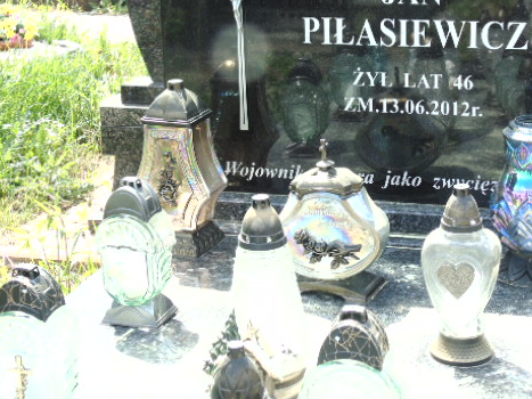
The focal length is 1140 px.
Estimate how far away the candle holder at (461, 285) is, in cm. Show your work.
Edge pixels: (466, 183), (448, 364)
Actual size ~ 31.9 cm
Apparent size = sqrt((466 - 448)**2 + (364 - 183)**2) = 182 px
Distance from the camera = focal length * actual size / apparent size = 1140 * 31.9 / 182 = 199.8 cm
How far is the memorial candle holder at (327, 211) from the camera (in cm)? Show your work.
Edge pixels: (322, 138), (368, 301)
Actual size ~ 34.4 cm
Apparent size = sqrt((368 - 322)**2 + (301 - 138)**2) = 169 px
Distance from the camera = focal length * actual size / apparent size = 1140 * 34.4 / 169 = 232.0 cm
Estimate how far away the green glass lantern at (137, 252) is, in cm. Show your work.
Edge pixels: (135, 176), (138, 328)
Actual size ~ 29.2 cm
Apparent size = sqrt((138 - 135)**2 + (328 - 176)**2) = 152 px
Distance from the camera = focal length * actual size / apparent size = 1140 * 29.2 / 152 = 219.0 cm
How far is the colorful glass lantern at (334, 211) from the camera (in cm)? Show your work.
Edge pixels: (322, 138), (368, 301)
Actual size ~ 34.4 cm
Apparent size = sqrt((368 - 322)**2 + (301 - 138)**2) = 169 px
Distance from the camera = focal length * actual size / apparent size = 1140 * 34.4 / 169 = 232.0 cm
